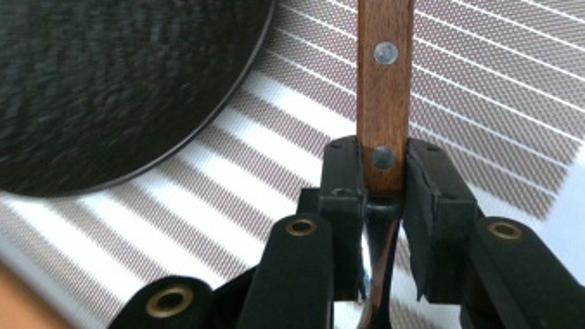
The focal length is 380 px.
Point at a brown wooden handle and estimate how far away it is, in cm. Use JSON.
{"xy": [393, 92], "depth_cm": 8.7}
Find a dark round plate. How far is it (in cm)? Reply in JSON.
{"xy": [123, 16], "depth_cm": 20.4}
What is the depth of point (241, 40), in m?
0.174
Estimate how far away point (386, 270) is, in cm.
8.9
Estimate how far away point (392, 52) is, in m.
0.083
